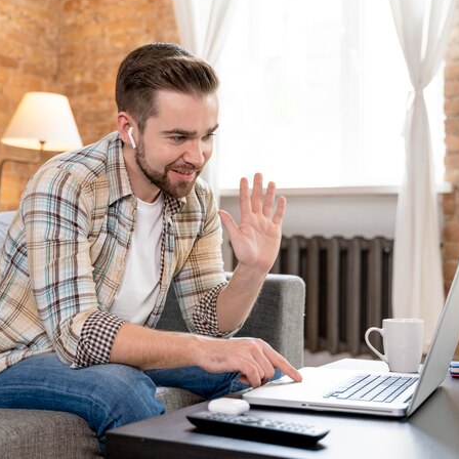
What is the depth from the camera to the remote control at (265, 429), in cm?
98.2
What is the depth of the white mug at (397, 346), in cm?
152.7
